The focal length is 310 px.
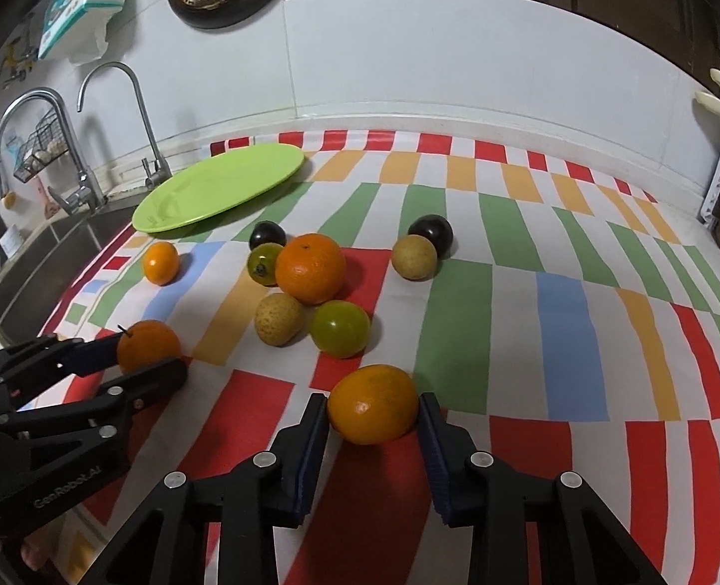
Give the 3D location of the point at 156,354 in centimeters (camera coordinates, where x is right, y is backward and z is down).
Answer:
(-10.7, -13.3, 3.0)

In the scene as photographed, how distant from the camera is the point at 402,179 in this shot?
30.0cm

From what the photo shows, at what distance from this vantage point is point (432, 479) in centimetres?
7.8

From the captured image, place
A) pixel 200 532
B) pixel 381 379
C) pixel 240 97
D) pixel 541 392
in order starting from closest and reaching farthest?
pixel 200 532
pixel 381 379
pixel 541 392
pixel 240 97

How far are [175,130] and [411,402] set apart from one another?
617 mm

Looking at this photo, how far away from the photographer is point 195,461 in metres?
0.113

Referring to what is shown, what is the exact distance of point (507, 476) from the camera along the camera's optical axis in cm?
6.0

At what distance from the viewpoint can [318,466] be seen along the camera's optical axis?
0.282 feet

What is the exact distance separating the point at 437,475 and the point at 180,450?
122mm

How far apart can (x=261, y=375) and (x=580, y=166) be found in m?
0.463

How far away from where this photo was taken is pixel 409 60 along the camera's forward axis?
320 millimetres

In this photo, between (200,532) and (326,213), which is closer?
(200,532)

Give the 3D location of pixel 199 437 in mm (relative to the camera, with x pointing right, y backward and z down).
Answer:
(-79, -123, 68)

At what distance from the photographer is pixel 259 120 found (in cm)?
41.9

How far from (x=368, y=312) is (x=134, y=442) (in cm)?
15.5

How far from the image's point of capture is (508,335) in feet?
0.500

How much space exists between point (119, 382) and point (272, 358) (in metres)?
0.081

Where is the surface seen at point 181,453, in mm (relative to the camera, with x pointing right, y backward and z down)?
(-88, -116, 76)

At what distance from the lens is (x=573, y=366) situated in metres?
0.133

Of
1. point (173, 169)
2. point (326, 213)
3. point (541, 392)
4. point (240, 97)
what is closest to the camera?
point (541, 392)

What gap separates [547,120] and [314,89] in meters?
0.333

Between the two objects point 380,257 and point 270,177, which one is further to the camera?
point 270,177

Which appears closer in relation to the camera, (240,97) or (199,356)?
(199,356)
